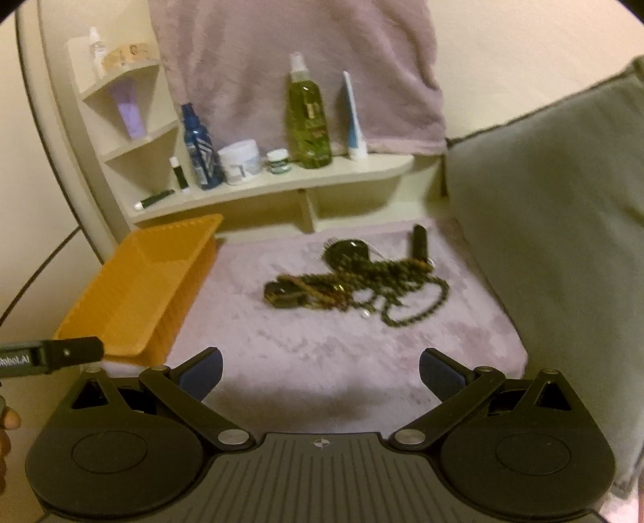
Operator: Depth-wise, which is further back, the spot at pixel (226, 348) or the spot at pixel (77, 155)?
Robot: The spot at pixel (77, 155)
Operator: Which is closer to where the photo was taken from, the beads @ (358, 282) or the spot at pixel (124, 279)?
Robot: The beads @ (358, 282)
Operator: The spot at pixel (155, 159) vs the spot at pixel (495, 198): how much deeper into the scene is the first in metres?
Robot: 0.203 m
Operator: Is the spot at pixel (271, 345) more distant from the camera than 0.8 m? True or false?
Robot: False
